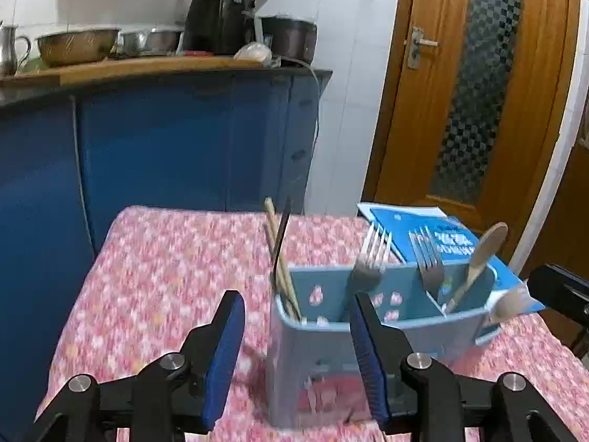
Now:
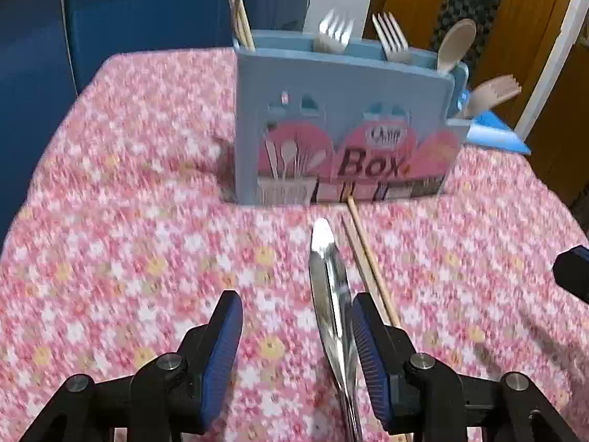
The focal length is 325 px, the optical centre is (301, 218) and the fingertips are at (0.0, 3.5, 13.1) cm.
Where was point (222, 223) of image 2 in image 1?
out of view
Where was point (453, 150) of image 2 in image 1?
[479, 356]
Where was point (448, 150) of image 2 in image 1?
[474, 359]
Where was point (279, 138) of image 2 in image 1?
[320, 387]
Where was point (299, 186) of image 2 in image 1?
[335, 415]
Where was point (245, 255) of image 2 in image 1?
out of view
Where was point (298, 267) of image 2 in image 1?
out of view
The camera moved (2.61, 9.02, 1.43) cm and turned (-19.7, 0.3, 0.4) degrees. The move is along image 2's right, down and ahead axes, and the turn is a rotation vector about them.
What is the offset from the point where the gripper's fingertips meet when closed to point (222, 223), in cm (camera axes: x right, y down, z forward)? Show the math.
In image 1: out of view, so can't triangulate
Depth ≈ 21.8 cm
Right of the camera = (x − centre x) × depth / focal length = (222 − 301) × 21.8 / 325 = -5.3 cm
Down from the camera = (y − centre y) × depth / focal length = (223 − 218) × 21.8 / 325 = 0.3 cm
From the fingertips = (right, down, depth) − fingertips = (-5.3, 0.3, 21.8) − (0.0, 3.5, 13.1) = (-5.3, -3.2, 8.7) cm
Between the fingers? no
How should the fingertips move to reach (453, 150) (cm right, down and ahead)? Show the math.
In image 1: (479, 356)
Lens distortion: too large to triangulate
Depth ≈ 24.6 cm
Right of the camera ≈ 12.7 cm
Down from the camera ≈ -5.7 cm
From the fingertips = (right, down, depth) − fingertips = (12.7, -5.7, 24.6) − (0.0, 3.5, 13.1) = (12.7, -9.2, 11.5) cm
Between the fingers? no
